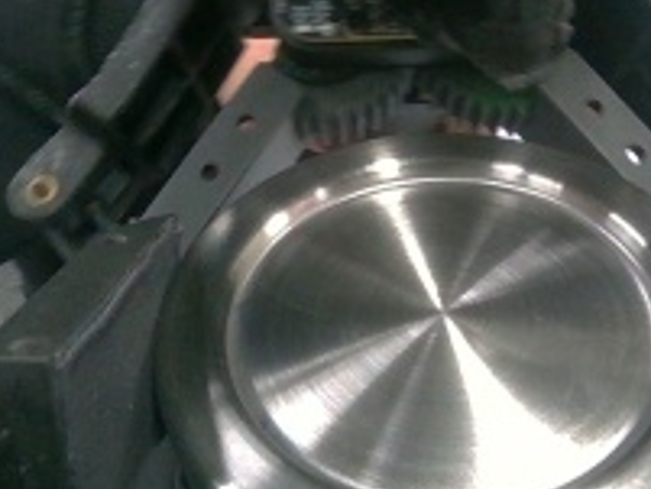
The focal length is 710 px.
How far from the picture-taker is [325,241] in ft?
0.272

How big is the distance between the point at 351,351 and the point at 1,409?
0.109 feet

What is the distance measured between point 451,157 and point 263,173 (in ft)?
0.129

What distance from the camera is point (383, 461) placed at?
68 millimetres

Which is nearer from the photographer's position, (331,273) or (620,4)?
(331,273)

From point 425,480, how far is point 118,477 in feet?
0.105

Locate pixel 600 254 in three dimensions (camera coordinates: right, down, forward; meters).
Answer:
(0.032, 0.001, 0.079)

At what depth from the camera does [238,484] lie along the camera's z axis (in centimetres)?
6.8

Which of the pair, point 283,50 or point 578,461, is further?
point 283,50

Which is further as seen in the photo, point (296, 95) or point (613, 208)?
point (296, 95)

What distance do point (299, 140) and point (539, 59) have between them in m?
0.042

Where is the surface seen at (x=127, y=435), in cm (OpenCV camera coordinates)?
(-2.1, 2.0, 7.6)

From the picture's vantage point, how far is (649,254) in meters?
0.079

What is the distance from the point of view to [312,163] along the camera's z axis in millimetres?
90

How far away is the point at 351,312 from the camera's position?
0.078 meters

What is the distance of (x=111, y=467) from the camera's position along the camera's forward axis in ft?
0.240

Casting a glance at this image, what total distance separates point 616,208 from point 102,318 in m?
0.059

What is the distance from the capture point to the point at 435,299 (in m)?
0.077

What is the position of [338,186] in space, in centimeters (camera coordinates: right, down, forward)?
(0.2, -0.7, 8.7)

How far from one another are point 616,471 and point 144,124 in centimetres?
8.9

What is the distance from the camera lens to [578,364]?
72mm
